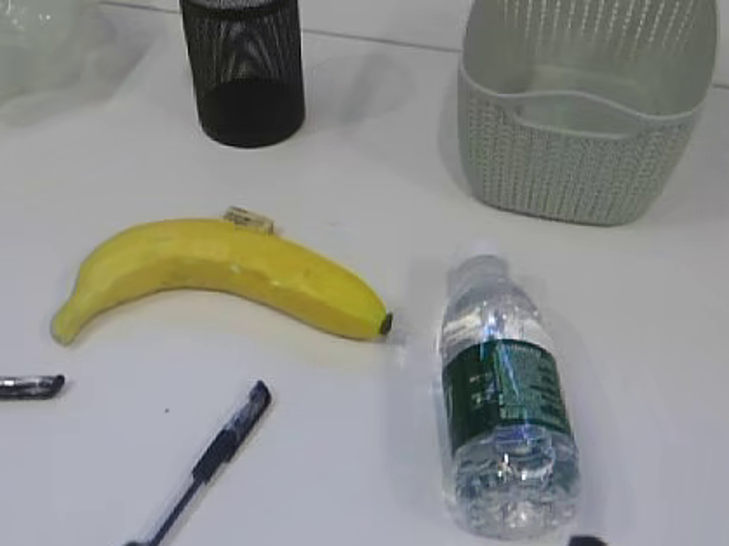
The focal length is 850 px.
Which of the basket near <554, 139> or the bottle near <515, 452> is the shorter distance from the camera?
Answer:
bottle
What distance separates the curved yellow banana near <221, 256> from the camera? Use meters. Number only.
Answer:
0.503
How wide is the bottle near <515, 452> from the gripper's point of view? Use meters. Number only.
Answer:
0.058
